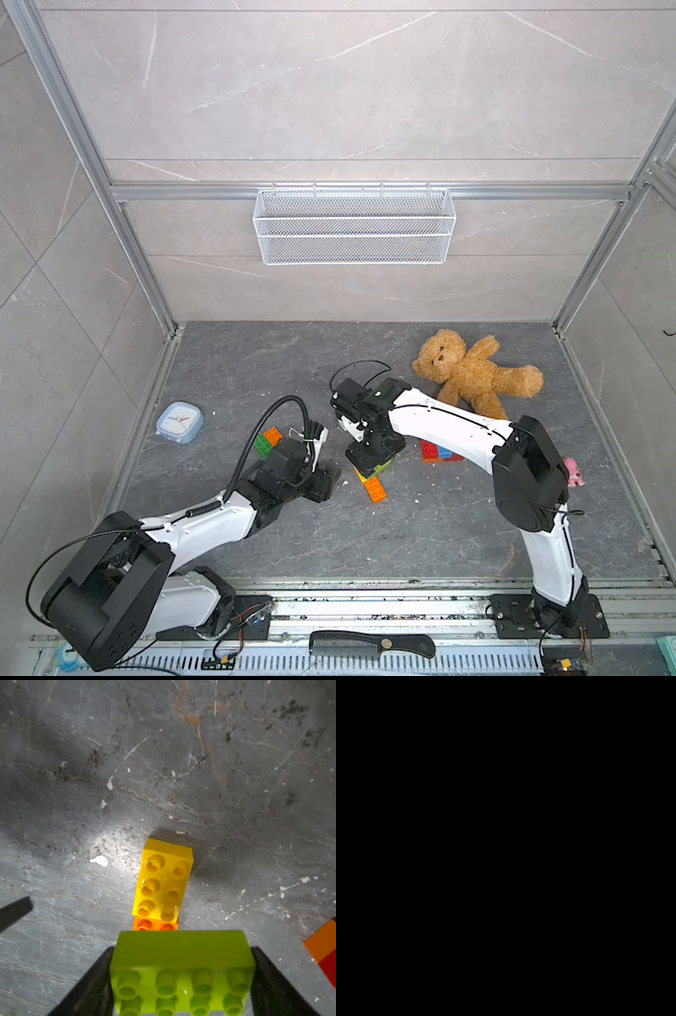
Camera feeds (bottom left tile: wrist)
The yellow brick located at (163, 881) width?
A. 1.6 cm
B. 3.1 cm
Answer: B
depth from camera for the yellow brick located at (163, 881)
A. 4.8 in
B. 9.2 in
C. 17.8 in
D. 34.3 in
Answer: A
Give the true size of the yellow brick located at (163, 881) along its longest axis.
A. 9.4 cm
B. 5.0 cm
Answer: B
